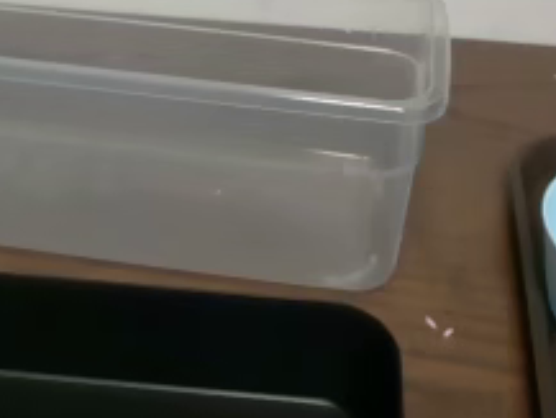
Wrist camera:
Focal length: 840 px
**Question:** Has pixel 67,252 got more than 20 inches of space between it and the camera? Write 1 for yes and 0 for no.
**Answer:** 0

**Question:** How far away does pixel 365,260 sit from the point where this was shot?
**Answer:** 14.1 inches.

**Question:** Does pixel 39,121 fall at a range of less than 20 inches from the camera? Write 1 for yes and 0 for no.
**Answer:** 1

